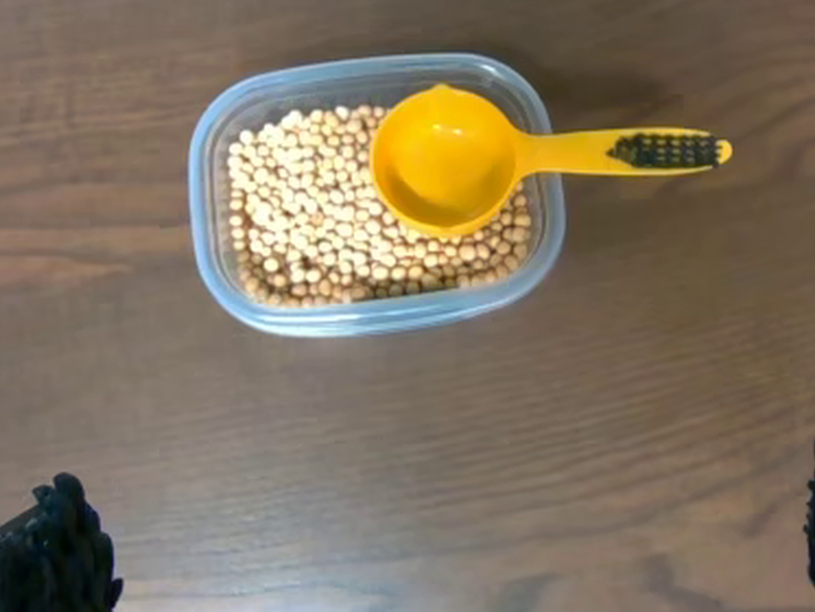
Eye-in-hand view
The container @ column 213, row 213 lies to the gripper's left.
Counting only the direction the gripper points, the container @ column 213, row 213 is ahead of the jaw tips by 218 mm.
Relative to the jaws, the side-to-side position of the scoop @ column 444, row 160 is 4 mm to the right.
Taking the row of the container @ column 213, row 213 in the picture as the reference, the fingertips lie below it.
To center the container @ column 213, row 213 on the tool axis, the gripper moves 97 mm to the left and 33 mm down.
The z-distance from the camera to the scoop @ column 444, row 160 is 322 mm.
